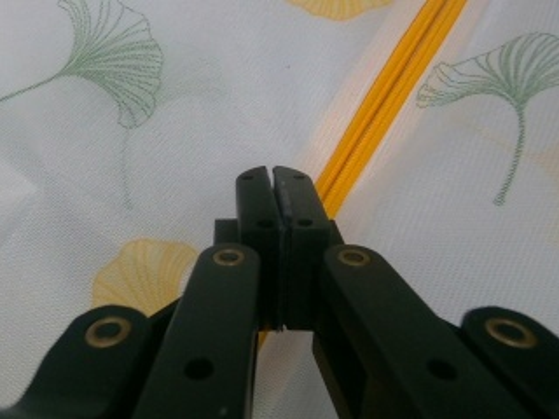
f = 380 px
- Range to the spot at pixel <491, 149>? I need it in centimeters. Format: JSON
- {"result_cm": 13.2}
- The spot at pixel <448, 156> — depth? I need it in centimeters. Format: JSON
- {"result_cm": 12.9}
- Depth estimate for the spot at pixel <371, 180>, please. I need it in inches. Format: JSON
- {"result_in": 4.8}
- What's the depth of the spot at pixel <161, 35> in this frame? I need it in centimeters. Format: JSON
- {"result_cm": 13.1}
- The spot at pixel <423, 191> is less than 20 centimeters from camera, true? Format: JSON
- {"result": true}
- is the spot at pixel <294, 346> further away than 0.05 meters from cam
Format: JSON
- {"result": true}
